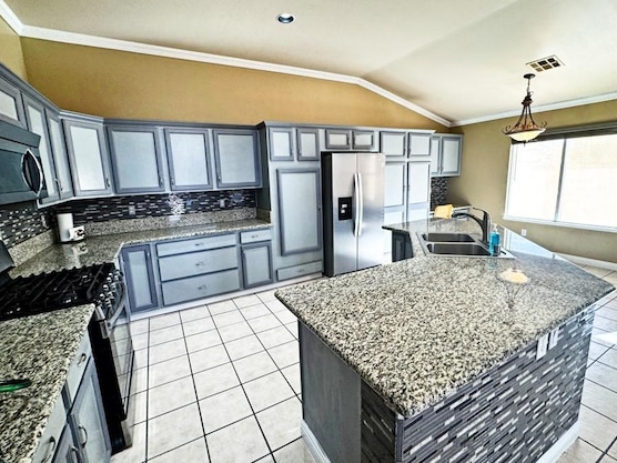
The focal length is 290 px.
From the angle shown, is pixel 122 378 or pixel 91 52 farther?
pixel 91 52

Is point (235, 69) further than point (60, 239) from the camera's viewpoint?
Yes

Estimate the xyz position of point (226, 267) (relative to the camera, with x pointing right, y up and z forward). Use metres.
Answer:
(-0.94, -0.40, 3.37)

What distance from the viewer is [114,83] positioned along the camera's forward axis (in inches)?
120

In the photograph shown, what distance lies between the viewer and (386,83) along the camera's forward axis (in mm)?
4415

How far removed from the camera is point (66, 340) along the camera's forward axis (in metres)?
1.12

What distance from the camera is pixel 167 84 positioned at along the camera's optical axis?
3.25 metres

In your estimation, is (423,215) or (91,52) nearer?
(91,52)

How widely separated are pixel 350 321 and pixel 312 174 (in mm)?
2767

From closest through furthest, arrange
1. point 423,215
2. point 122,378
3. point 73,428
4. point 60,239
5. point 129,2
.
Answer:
point 73,428 → point 122,378 → point 129,2 → point 60,239 → point 423,215

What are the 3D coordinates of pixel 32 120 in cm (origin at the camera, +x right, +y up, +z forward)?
(-183, 74, 191)

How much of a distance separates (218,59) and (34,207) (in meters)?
2.44

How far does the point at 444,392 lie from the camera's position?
80cm

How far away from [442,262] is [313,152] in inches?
91.7

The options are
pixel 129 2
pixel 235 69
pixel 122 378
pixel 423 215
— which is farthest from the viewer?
pixel 423 215

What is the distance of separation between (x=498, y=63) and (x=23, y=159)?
4.40m

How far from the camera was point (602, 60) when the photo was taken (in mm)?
2987

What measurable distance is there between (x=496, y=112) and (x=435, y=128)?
990 mm

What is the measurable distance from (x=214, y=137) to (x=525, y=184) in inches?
192

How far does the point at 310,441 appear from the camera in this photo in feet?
5.20

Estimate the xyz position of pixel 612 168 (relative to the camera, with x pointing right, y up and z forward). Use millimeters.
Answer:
(4040, 849, 3832)

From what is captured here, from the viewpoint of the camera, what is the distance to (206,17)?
259 cm

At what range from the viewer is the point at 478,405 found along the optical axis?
42.5 inches
